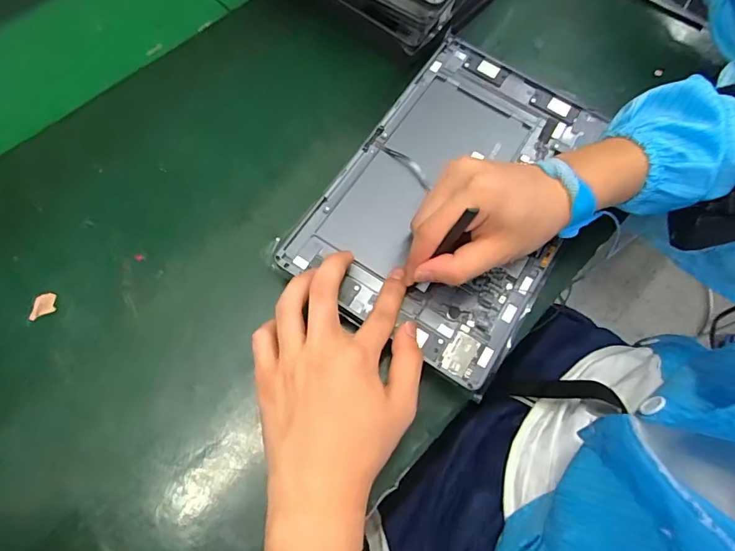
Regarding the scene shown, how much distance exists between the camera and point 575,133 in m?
0.38

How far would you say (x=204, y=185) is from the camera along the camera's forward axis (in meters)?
0.38

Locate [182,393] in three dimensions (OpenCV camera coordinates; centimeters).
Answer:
(-12.7, 8.1, 32.4)

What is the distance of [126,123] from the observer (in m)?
0.39

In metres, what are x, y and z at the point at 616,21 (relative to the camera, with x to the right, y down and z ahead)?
(0.245, -0.250, 0.463)

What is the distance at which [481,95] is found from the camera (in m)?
0.39

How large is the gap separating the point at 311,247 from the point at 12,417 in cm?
22.8

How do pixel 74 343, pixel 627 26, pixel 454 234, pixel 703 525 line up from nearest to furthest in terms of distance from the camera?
1. pixel 703 525
2. pixel 454 234
3. pixel 74 343
4. pixel 627 26

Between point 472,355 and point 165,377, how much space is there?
212 millimetres

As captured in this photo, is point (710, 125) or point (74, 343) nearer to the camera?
point (710, 125)

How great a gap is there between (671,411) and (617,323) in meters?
0.85

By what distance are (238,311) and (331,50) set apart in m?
0.24

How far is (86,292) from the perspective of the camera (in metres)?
0.34

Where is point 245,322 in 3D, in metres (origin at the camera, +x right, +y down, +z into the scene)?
(-0.088, 0.034, 0.340)

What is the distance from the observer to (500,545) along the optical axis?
0.40m

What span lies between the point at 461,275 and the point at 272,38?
27.5 centimetres

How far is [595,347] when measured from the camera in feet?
1.66

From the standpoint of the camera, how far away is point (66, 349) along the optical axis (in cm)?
32.8

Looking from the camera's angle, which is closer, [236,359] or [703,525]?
[703,525]

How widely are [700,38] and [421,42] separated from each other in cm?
27.1

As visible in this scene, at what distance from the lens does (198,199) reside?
0.37 m

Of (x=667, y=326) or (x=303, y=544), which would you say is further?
(x=667, y=326)

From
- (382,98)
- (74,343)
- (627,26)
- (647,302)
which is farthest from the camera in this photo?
(647,302)
